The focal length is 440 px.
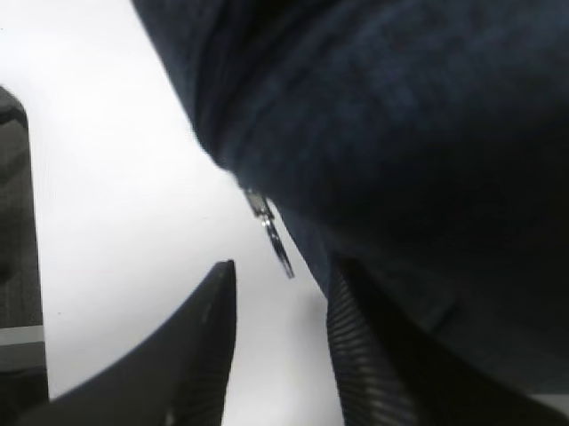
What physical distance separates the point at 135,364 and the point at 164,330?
11 mm

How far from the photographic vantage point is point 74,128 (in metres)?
0.246

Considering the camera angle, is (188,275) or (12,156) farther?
(12,156)

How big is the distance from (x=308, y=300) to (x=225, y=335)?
0.086 metres

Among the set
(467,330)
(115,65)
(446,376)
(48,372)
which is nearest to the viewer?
(446,376)

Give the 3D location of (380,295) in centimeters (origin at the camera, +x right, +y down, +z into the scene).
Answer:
(2.1, 2.2, 9.5)

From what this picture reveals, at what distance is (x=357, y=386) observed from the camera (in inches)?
3.44

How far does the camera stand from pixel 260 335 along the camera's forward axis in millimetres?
179

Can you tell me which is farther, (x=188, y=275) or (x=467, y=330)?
(x=188, y=275)

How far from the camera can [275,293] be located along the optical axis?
7.31 inches

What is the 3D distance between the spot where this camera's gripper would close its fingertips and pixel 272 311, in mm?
65

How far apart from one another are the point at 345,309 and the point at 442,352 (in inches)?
1.02

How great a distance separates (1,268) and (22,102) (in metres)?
1.066

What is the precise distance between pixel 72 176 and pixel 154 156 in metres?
0.045

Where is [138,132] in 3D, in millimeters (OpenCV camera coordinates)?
(-80, -35, 237)

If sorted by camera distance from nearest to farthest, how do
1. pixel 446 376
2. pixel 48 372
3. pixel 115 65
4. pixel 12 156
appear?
1. pixel 446 376
2. pixel 48 372
3. pixel 115 65
4. pixel 12 156

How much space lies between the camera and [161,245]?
204 mm

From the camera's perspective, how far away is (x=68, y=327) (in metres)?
0.194

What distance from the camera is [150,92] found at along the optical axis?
24.8cm

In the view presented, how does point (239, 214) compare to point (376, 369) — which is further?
point (239, 214)

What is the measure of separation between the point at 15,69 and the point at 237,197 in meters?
0.180

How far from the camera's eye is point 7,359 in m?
0.593

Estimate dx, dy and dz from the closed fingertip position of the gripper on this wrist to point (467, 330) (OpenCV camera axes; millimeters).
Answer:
(46, 8, -12)

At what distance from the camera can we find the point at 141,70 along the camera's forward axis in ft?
0.844

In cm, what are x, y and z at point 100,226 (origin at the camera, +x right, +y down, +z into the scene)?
(-9.1, 1.5, 21.4)

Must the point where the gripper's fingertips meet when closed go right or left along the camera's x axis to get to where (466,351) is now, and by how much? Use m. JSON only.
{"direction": "right", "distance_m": 0.049}

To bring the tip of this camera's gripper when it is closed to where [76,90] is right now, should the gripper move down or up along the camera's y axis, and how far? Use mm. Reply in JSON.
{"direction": "up", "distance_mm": 88}
